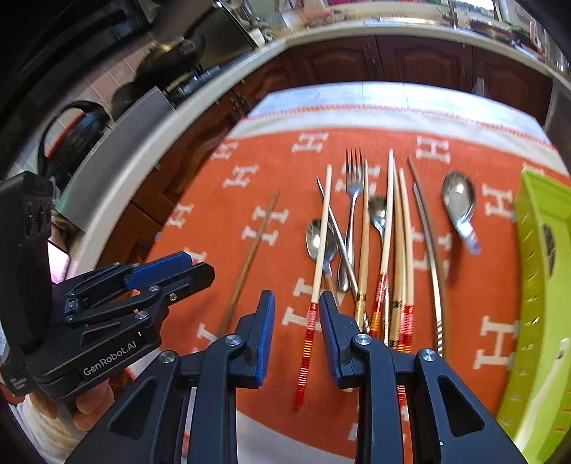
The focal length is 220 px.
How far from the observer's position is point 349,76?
0.665 m

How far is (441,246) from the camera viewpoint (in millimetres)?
168

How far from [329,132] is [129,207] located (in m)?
0.394

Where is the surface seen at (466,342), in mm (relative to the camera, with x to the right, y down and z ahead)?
(137, 79, 123)

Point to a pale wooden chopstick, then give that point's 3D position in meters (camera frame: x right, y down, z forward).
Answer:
[316, 286], at (0.018, 0.036, 0.187)

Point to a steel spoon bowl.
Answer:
[550, 246]

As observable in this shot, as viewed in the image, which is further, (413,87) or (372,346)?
(413,87)

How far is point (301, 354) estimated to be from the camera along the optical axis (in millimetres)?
167

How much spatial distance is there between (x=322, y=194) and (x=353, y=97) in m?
0.259

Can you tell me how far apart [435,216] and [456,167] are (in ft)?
0.281

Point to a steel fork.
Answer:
(353, 200)

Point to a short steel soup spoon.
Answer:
[459,211]

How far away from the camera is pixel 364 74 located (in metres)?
0.630

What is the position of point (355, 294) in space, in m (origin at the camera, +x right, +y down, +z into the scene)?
(0.049, 0.041, 0.171)

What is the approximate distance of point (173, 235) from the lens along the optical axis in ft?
0.995

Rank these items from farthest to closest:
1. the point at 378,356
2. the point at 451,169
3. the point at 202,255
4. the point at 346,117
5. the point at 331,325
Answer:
the point at 346,117, the point at 202,255, the point at 451,169, the point at 331,325, the point at 378,356

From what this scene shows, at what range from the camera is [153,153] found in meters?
0.347

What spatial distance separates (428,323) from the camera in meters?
0.143

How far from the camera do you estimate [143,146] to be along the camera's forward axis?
36.7 cm

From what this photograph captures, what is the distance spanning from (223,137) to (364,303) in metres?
0.554

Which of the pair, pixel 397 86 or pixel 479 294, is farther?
pixel 397 86
